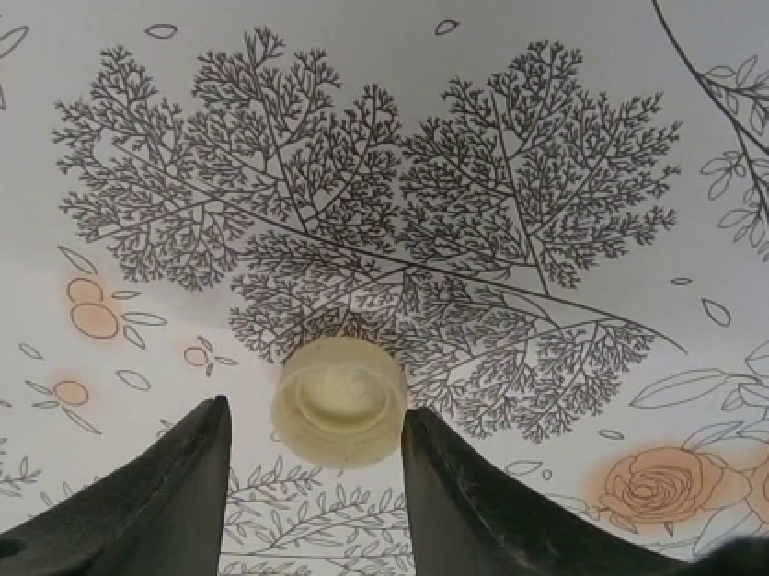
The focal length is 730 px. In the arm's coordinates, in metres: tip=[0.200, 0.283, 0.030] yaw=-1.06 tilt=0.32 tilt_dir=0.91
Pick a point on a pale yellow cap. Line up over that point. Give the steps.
Pale yellow cap: pixel (337, 398)
Spot straight below the gripper: (324, 381)
Error right in the image ~ 0.003 m
Error up in the image ~ -0.004 m
Image right, in the arm's axes = (cos(yaw), sin(yaw)) = (cos(-1.06), sin(-1.06)) = (0.489, -0.872)
Image up, in the arm's axes = (-sin(yaw), cos(yaw)) = (0.872, 0.489)
Move = error right * image right + error up * image up = 0.003 * (0.489, -0.872) + (-0.004) * (0.872, 0.489) = (-0.002, -0.005) m
Goal = tip + move = (0.200, 0.283) + (-0.002, -0.005) = (0.198, 0.278) m
Length of the move = sqrt((-0.002)**2 + (-0.005)**2) = 0.005 m
Lined up already (within 0.02 m)? 0.005 < 0.02, so yes
